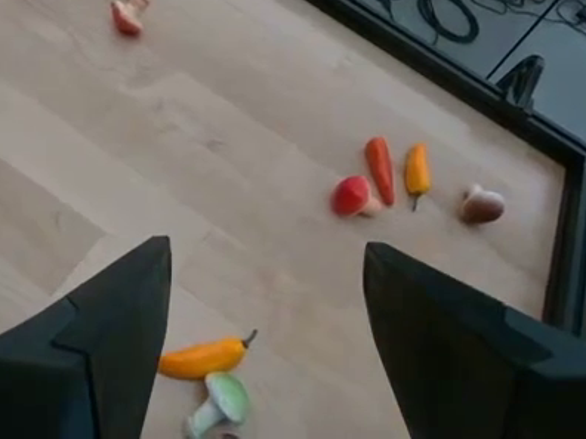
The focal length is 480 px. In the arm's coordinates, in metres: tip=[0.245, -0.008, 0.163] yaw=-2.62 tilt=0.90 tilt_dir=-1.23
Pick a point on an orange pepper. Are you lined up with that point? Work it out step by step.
Orange pepper: pixel (201, 355)
Going straight down, the gripper lands at: (177, 366)
Error right in the picture ≈ 0.013 m
Error up in the picture ≈ 0.006 m
Picture right, in the arm's axes = (cos(yaw), sin(yaw)) = (cos(-2.62), sin(-2.62)) = (-0.867, -0.498)
Picture up, in the arm's axes = (-sin(yaw), cos(yaw)) = (0.498, -0.867)
Move = error right × picture right + error up × picture up = 0.013 × (-0.867, -0.498) + 0.006 × (0.498, -0.867) = (-0.008, -0.012) m
New position = tip + move = (0.245, -0.008) + (-0.008, -0.012) = (0.237, -0.020) m
Length of the move = √((-0.008)² + (-0.012)²) = 0.014 m
Lined up (within 0.02 m)? 0.014 < 0.02, so yes
